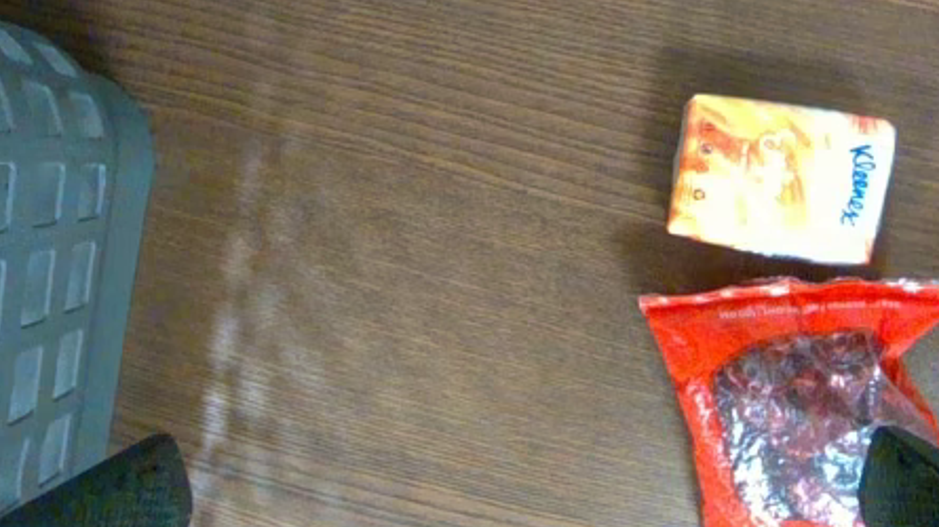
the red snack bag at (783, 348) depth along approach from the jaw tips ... 0.135 metres
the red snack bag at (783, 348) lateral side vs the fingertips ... right
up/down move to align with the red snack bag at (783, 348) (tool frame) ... down by 0.078 metres
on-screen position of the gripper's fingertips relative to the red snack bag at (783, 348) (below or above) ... below
